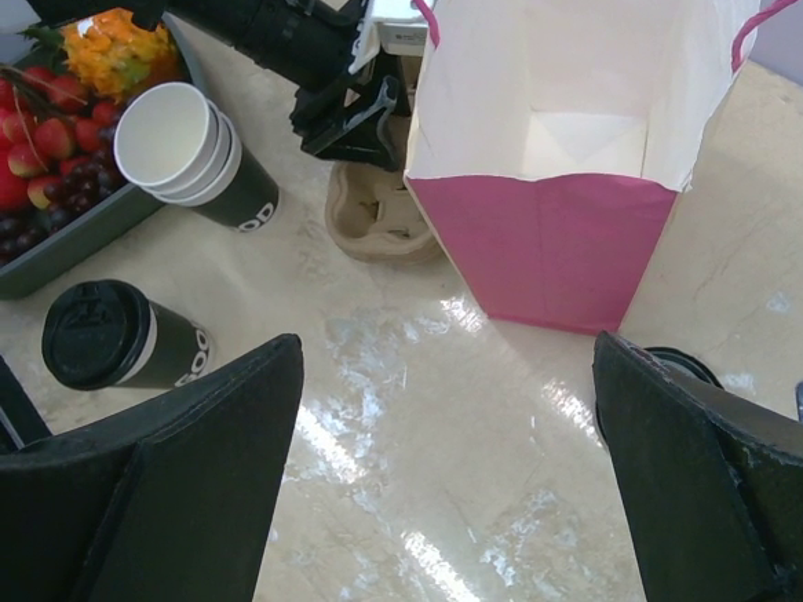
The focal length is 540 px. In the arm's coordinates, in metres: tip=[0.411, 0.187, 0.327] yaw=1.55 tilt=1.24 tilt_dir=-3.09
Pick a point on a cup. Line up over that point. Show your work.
Cup: at (108, 336)
Spot straight below the gripper: (526, 436)
Offset right in the picture ≈ -0.302 m
Offset up in the picture ≈ 0.066 m
Picture right, in the arm's axes = (cos(yaw), sin(yaw)) = (cos(1.55), sin(1.55)) = (0.021, 1.000)
Picture up, in the arm's axes = (-sin(yaw), cos(yaw)) = (-1.000, 0.021)
Move = offset right × picture right + offset up × picture up = -0.302 × (0.021, 1.000) + 0.066 × (-1.000, 0.021) = (-0.072, -0.301) m
New position = tip + move = (0.411, 0.187) + (-0.072, -0.301) = (0.339, -0.114) m
Length of the move = √((-0.072)² + (-0.301)²) = 0.309 m
Lined up already (within 0.02 m)? 0.309 ≥ 0.02, so no
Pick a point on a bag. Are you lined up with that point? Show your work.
Bag: at (576, 77)
Spot straight below the gripper: (526, 436)
Offset right in the picture ≈ 0.060 m
Offset up in the picture ≈ 0.286 m
Picture right, in the arm's axes = (cos(yaw), sin(yaw)) = (cos(1.55), sin(1.55)) = (0.021, 1.000)
Picture up, in the arm's axes = (-sin(yaw), cos(yaw)) = (-1.000, 0.021)
Move = offset right × picture right + offset up × picture up = 0.060 × (0.021, 1.000) + 0.286 × (-1.000, 0.021) = (-0.285, 0.066) m
New position = tip + move = (0.411, 0.187) + (-0.285, 0.066) = (0.126, 0.253) m
Length of the move = √((-0.285)² + 0.066²) = 0.293 m
Lined up (within 0.02 m)? 0.293 ≥ 0.02, so no
